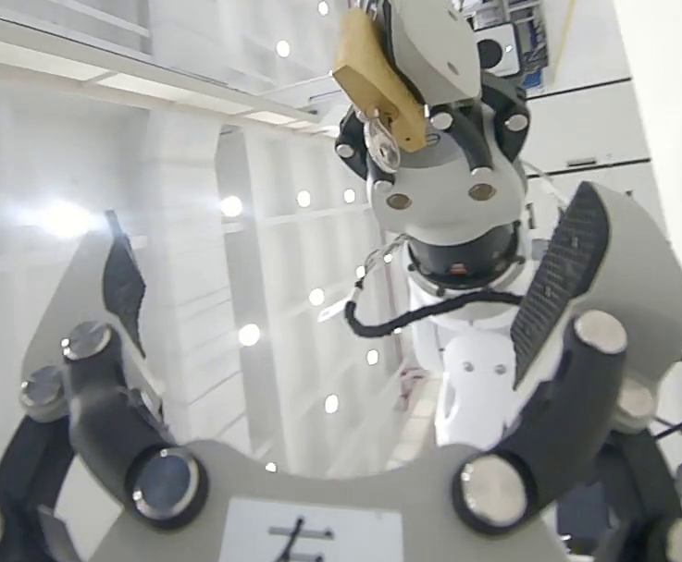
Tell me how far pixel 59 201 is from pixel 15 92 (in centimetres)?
81.8

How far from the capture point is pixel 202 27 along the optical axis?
3.829 metres

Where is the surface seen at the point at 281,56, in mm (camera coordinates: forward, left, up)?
(4970, 686, 2713)

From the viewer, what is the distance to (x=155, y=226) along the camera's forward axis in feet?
11.993

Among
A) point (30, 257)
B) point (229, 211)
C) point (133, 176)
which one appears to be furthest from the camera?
point (229, 211)

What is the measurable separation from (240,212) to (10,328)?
2308mm

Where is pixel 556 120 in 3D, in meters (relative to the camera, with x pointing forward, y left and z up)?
(1.911, -0.969, 0.706)

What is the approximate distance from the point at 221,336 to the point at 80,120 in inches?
89.20

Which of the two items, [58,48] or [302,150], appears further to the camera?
[302,150]

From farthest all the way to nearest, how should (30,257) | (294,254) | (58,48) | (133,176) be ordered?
(294,254) > (133,176) > (30,257) > (58,48)

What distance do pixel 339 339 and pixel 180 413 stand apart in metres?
2.481

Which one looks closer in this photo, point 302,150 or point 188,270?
point 188,270

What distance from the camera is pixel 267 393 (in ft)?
15.882

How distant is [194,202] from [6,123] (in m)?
1.626

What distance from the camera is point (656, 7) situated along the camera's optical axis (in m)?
0.362

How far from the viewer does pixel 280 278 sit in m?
4.966

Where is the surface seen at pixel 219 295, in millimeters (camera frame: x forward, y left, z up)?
(4243, 1124, -129)

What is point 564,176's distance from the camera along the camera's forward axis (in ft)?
6.231

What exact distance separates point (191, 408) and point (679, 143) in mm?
4099

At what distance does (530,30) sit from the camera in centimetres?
554.9

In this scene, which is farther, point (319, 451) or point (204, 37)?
point (319, 451)

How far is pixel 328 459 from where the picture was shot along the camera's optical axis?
5686 mm

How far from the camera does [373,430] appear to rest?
6.555 meters
